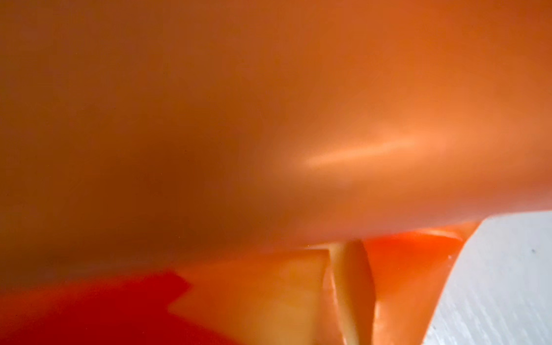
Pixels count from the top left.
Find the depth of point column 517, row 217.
approximately 0.125 m
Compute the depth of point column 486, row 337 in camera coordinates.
approximately 0.110 m
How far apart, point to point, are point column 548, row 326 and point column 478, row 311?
approximately 0.035 m
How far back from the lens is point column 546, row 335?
approximately 0.115 m
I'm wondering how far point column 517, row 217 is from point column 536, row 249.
approximately 0.015 m
